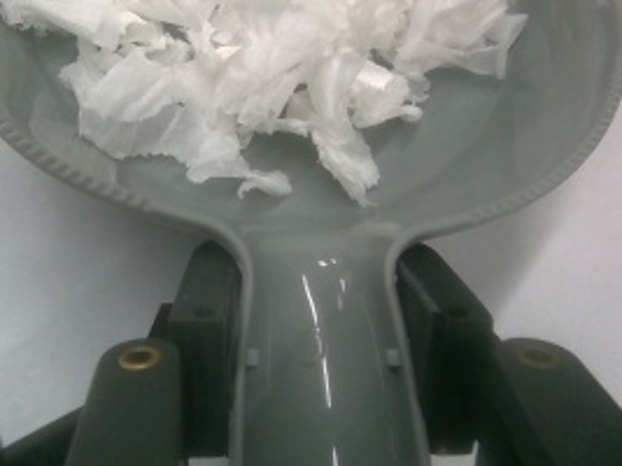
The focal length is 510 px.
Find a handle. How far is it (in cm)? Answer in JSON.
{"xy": [327, 448], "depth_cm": 7.1}
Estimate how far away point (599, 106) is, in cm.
11.1
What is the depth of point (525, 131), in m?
0.127
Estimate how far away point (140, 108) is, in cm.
11.6
